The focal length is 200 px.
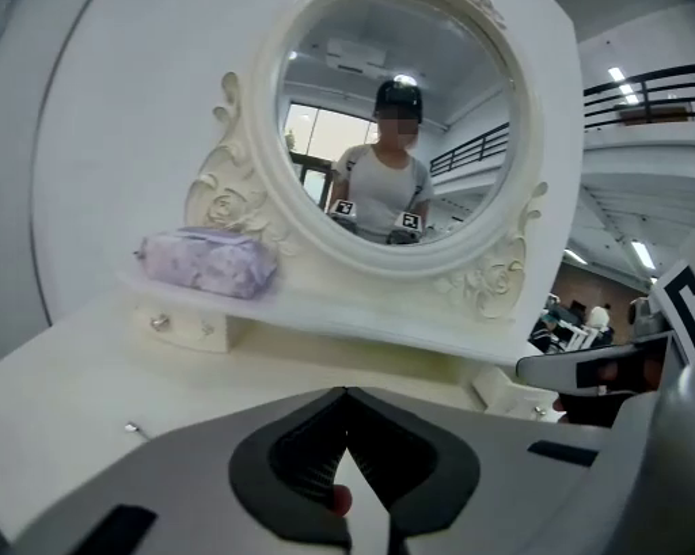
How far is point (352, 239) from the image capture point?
0.31 metres

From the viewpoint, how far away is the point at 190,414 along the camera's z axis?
0.499 feet

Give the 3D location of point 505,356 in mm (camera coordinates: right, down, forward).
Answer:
(248, 120, 262)

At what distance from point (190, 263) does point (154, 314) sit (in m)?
0.10

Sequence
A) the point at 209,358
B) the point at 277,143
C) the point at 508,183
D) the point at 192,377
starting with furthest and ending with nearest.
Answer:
the point at 508,183 → the point at 277,143 → the point at 209,358 → the point at 192,377

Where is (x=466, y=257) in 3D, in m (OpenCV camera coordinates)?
(0.206, -0.037, 0.330)

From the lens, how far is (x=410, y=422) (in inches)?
2.37

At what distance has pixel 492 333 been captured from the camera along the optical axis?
0.36 m

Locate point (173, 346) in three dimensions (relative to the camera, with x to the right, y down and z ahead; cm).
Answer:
(-24.4, 9.4, 22.5)

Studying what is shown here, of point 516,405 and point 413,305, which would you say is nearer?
point 516,405

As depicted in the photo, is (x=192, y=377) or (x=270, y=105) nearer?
(x=192, y=377)

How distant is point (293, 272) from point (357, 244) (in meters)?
0.12

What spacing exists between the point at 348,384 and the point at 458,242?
11.30 inches

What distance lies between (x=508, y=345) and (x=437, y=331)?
162 mm

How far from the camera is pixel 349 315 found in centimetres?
27.4

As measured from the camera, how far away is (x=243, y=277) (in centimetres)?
22.0

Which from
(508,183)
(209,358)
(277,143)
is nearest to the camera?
(209,358)

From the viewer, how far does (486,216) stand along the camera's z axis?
0.32m

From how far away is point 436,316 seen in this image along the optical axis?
1.190 ft

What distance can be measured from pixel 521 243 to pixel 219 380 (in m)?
0.55

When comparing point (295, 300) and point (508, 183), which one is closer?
point (295, 300)

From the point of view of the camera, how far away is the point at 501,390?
22.5 centimetres

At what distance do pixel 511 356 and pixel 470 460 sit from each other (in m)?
0.33
